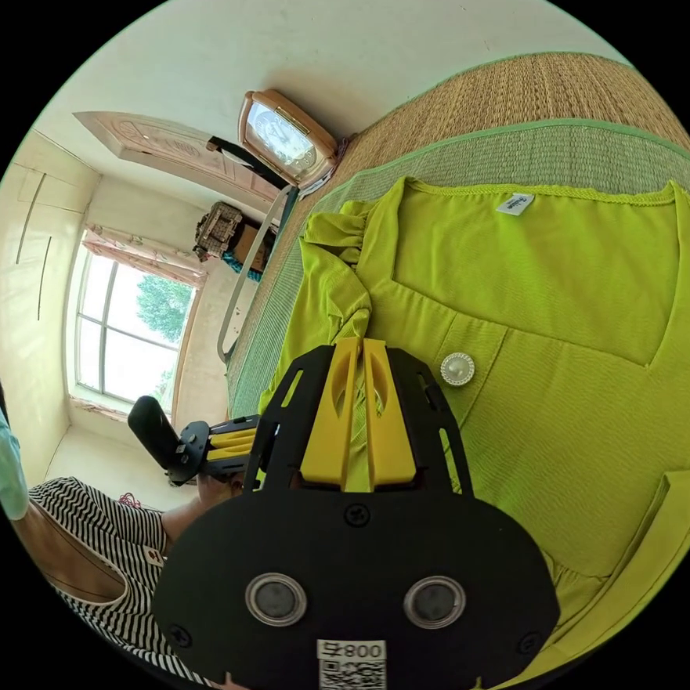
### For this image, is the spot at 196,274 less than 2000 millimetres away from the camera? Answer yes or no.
No.

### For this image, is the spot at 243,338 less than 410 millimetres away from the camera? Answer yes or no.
No.

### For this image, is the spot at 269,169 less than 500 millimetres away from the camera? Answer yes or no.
No.

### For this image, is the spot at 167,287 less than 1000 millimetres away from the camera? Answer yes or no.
No.

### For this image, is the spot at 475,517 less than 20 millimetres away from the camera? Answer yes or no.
No.

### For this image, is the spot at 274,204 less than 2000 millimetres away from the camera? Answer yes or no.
Yes.

